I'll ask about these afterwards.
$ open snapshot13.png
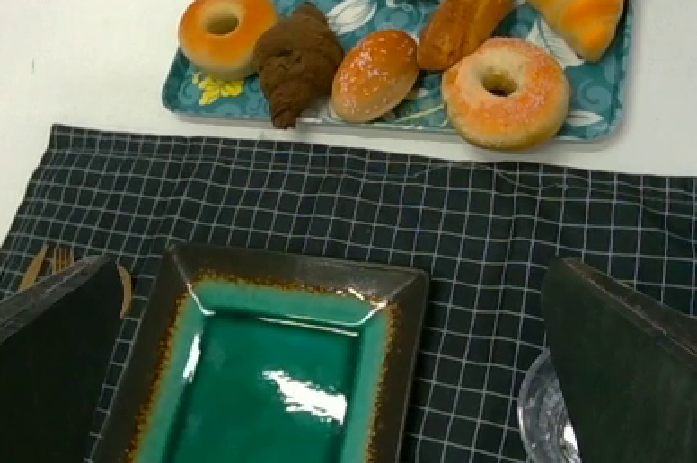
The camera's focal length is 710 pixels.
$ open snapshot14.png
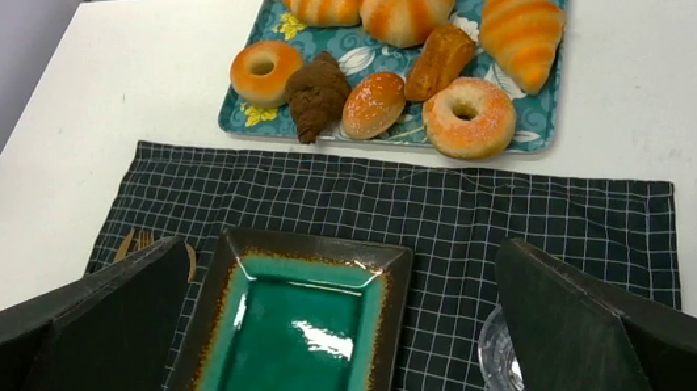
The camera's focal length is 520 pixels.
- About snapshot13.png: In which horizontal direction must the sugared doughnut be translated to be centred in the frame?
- Left.
